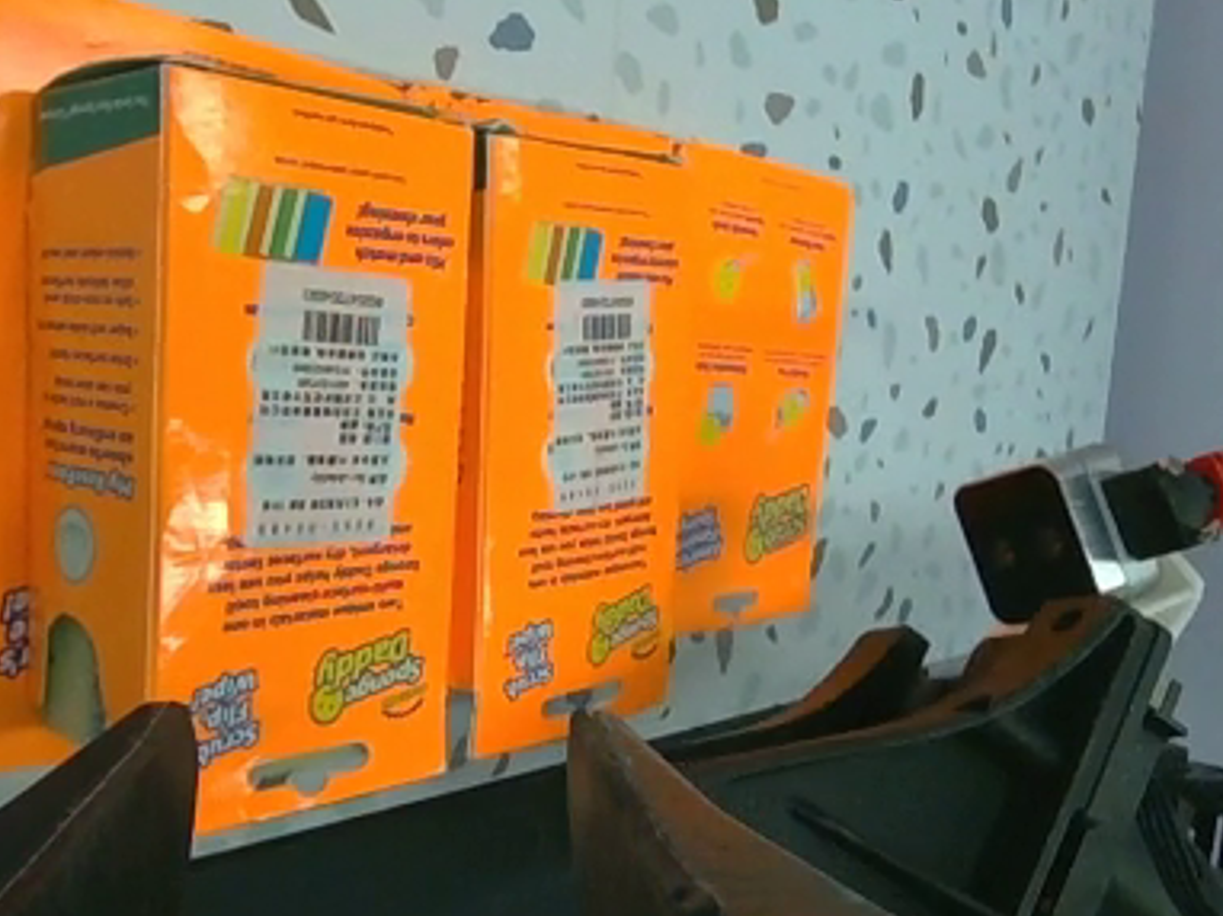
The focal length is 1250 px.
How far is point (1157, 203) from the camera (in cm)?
77.0
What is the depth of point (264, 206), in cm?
21.0
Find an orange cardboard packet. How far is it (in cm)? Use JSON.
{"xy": [251, 238], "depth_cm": 21.0}
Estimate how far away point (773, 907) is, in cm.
8.6
